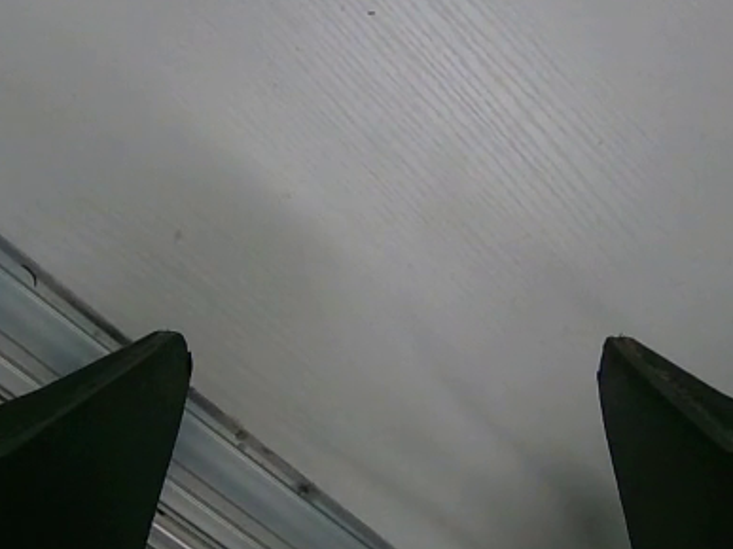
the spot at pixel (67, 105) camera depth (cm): 31
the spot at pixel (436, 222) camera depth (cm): 34
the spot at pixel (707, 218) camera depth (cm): 36
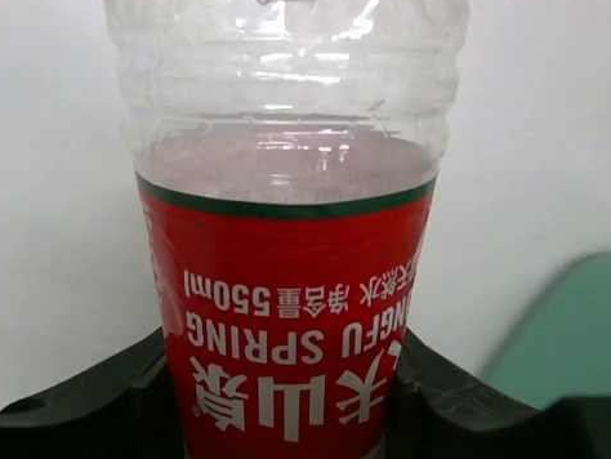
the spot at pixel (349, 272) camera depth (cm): 8
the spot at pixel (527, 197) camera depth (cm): 26
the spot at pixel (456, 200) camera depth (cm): 26
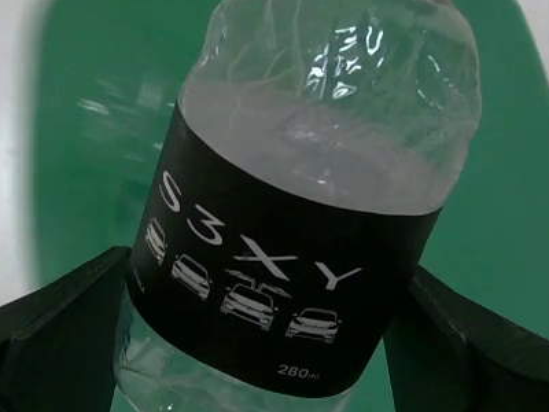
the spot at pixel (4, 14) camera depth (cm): 42
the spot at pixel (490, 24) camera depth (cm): 24
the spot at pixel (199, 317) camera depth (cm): 10
